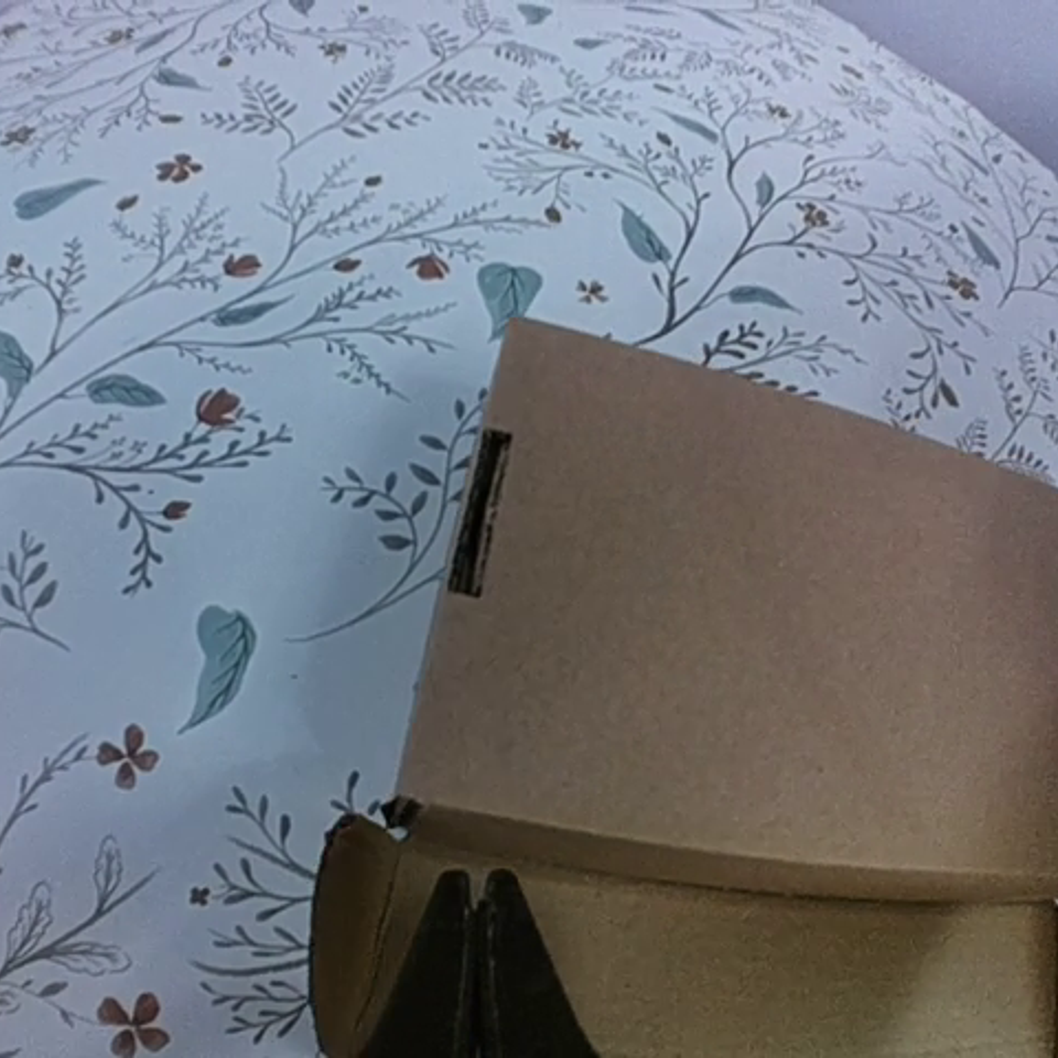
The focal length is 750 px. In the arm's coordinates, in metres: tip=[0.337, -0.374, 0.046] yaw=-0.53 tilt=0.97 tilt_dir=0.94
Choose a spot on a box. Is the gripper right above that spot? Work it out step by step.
Box: at (774, 660)
Going straight down, the gripper lands at: (442, 909)
Error right in the picture ≈ 0.046 m
Error up in the picture ≈ 0.035 m
Picture right, in the arm's axes = (cos(yaw), sin(yaw)) = (cos(-0.53), sin(-0.53)) = (0.863, -0.506)
Picture up, in the arm's axes = (-sin(yaw), cos(yaw)) = (0.506, 0.863)
Move = error right × picture right + error up × picture up = 0.046 × (0.863, -0.506) + 0.035 × (0.506, 0.863) = (0.057, 0.007) m
Target = tip + move = (0.337, -0.374) + (0.057, 0.007) = (0.394, -0.367) m
Distance to move = √(0.057² + 0.007²) = 0.057 m
Lined up (within 0.02 m)? 0.057 ≥ 0.02, so no
